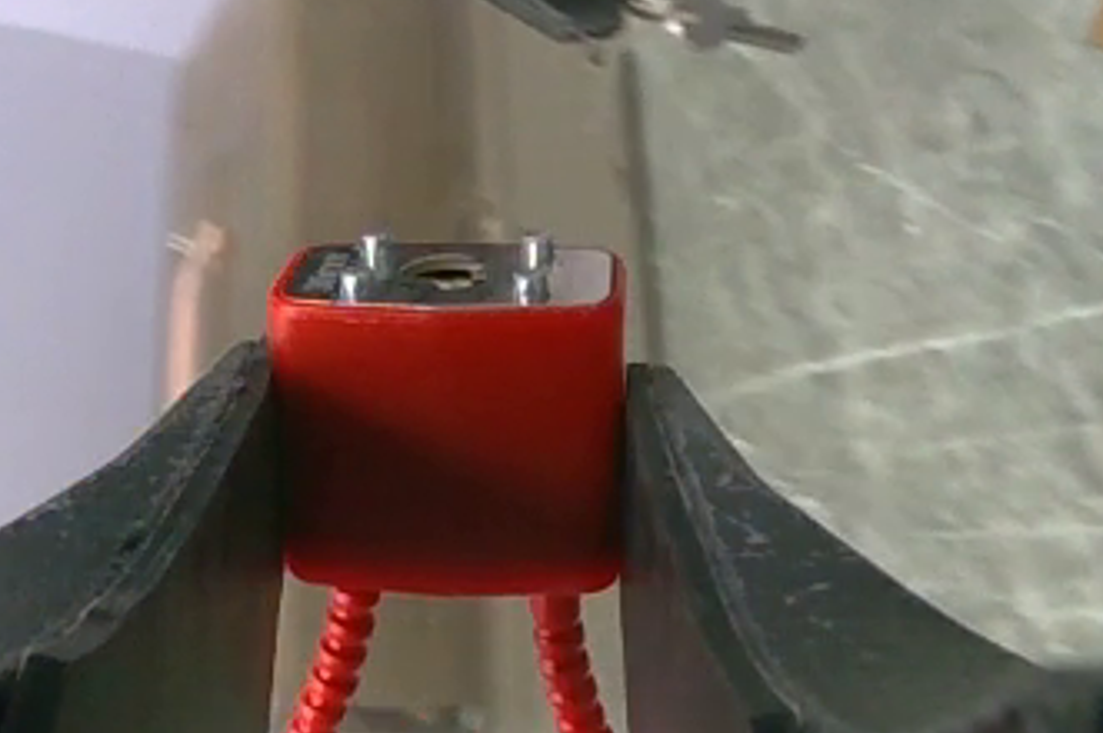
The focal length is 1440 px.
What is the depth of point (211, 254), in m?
0.755
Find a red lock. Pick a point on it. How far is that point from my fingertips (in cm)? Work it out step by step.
Where the fingertips would meet: pixel (470, 392), depth ≈ 14.9 cm
Red lock: pixel (441, 344), depth ≈ 13.0 cm
Forward = object depth - fingertip depth = 13.0 - 14.9 = -1.9 cm
Right of the fingertips ≈ -0.2 cm
Down from the fingertips ≈ -0.6 cm
Total distance = √(forward² + right² + down²) = √((-1.9)² + (-0.2)² + (-0.6)²) = 2.0 cm
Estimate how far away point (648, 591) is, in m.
0.109
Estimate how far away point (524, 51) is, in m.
0.774
